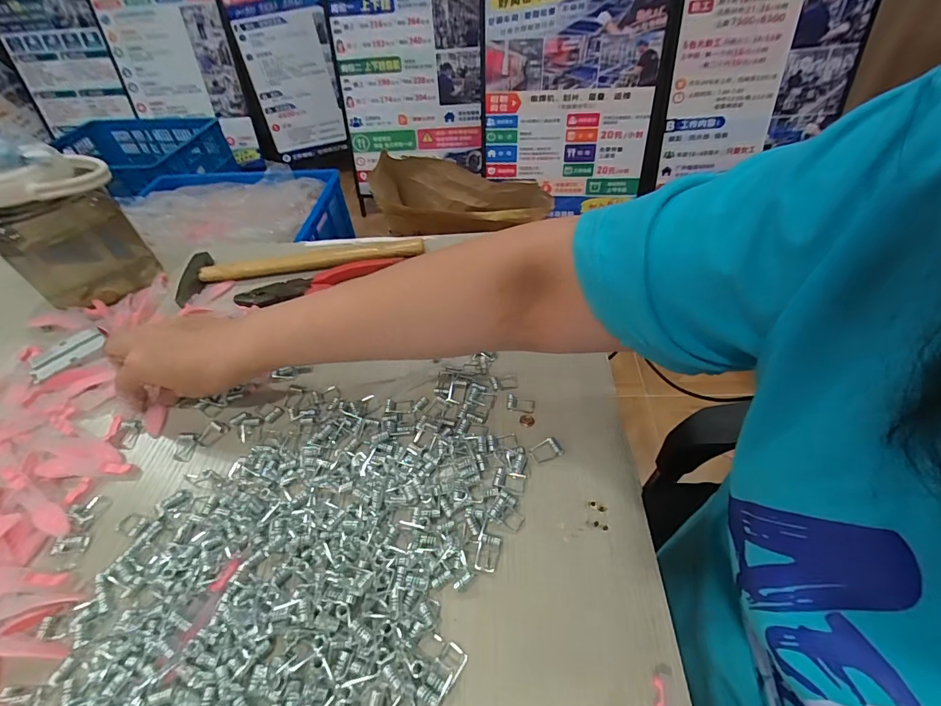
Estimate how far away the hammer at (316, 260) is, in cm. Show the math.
Edge pixels: (175, 295), (422, 240)
True span across the view ≈ 29.1 cm
Apparent span = √((422 - 175)² + (295 - 240)²) = 253 px
Focal length ≈ 430 px
Depth = focal length × true span / apparent span = 430 × 29.1 / 253 = 49.5 cm
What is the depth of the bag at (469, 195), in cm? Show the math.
Edge pixels: (369, 185), (553, 207)
True span across the view ≈ 44.0 cm
Apparent span = √((553 - 369)² + (207 - 185)²) = 185 px
Depth = focal length × true span / apparent span = 430 × 44.0 / 185 = 102.3 cm
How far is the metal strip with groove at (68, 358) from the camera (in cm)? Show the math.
Edge pixels: (29, 371), (107, 335)
True span across the view ≈ 8.3 cm
Apparent span = √((107 - 29)² + (371 - 335)²) = 86 px
Depth = focal length × true span / apparent span = 430 × 8.3 / 86 = 41.5 cm
